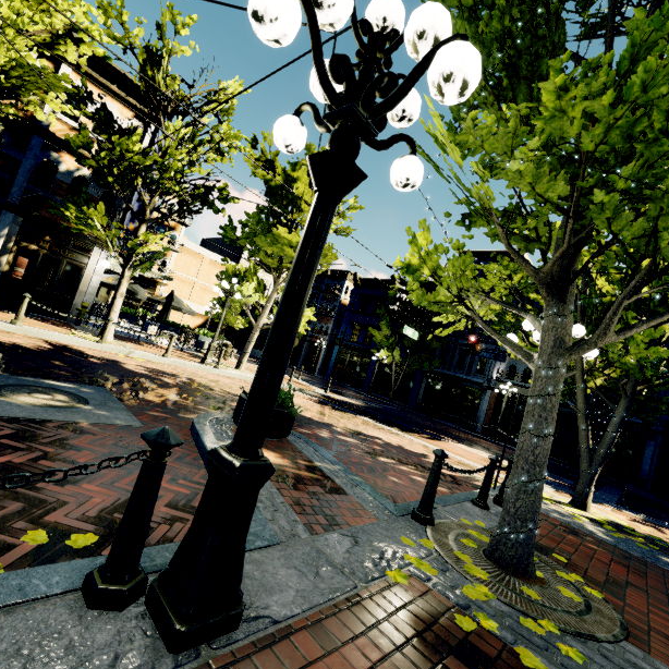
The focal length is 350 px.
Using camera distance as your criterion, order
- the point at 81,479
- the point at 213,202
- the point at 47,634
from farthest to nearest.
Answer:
the point at 213,202 > the point at 81,479 > the point at 47,634

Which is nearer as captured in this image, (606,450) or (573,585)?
(573,585)

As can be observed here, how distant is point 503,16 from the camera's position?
3361mm

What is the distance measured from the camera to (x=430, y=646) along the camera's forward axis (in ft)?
7.15

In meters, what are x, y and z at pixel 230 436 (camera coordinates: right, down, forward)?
(-1.56, 1.53, 5.23)

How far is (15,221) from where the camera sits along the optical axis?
12228mm

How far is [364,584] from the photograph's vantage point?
256 cm

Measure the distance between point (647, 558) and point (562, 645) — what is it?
476 centimetres

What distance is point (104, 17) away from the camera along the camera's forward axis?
10.0 metres

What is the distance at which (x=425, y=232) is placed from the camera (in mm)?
5079

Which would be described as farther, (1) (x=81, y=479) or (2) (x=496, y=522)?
(2) (x=496, y=522)

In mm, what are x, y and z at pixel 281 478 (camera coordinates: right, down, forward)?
(-639, 1751, 4220)

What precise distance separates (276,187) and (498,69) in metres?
11.6

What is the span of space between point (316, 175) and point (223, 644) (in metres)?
2.50

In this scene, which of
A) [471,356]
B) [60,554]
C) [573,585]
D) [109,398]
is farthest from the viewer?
[471,356]

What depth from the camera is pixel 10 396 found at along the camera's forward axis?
4493mm

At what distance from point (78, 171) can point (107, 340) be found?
6.78m

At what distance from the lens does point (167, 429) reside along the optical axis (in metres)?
1.88

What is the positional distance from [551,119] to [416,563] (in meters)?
3.70

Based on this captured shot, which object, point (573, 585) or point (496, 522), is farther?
point (496, 522)

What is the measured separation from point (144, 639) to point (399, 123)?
10.6ft

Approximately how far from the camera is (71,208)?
34.6ft

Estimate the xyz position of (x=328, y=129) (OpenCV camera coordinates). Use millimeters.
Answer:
(-37, -1288, 2195)
